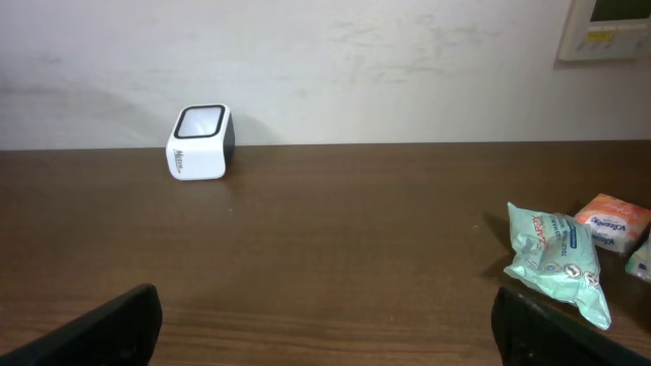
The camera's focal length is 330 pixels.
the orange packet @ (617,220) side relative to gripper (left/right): right
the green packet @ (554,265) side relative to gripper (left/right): right
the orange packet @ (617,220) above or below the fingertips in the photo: above
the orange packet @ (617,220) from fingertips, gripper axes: 12.3 in to the right, 4.3 in down, 9.0 in forward
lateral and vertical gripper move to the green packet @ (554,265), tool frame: 8.0 in to the right, 4.5 in down
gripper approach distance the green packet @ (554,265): 6.3 in
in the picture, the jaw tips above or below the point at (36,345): above
